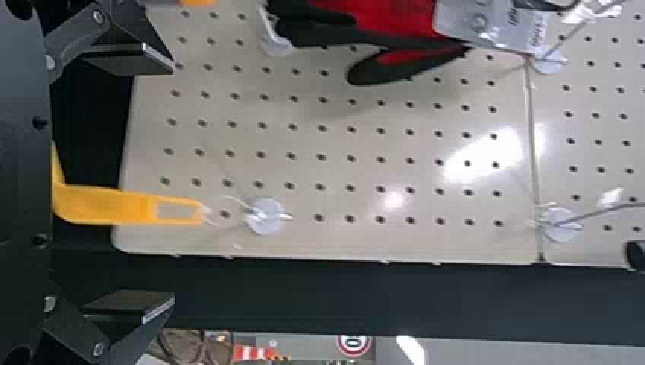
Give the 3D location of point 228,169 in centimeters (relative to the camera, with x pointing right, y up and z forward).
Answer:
(-9.5, 1.1, 31.7)

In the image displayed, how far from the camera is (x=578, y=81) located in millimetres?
342

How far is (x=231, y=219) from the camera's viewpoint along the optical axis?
1.014ft

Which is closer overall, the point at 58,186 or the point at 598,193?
the point at 58,186

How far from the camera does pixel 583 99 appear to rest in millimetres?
339

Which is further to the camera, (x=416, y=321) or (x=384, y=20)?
(x=416, y=321)

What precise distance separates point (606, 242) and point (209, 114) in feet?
1.337

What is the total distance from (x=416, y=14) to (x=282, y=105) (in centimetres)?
14.6

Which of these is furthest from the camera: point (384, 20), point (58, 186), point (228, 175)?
point (228, 175)

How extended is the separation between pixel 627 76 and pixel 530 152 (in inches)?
5.46

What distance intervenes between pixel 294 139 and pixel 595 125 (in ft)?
1.007

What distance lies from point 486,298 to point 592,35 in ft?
0.992

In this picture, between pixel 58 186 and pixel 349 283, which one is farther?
pixel 349 283

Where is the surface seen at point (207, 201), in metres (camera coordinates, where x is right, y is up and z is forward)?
(-0.113, -0.019, 0.311)

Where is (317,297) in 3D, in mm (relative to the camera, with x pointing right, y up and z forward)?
(-11, -121, 341)

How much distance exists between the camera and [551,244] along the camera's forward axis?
31.7 cm

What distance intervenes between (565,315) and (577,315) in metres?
0.012

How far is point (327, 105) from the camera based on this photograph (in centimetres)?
33.2

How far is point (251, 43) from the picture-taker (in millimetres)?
339

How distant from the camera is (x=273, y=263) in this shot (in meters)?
0.344

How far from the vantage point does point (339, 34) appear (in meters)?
0.256

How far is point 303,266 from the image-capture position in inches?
13.53

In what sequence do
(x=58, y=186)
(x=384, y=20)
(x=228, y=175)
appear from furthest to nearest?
(x=228, y=175), (x=384, y=20), (x=58, y=186)
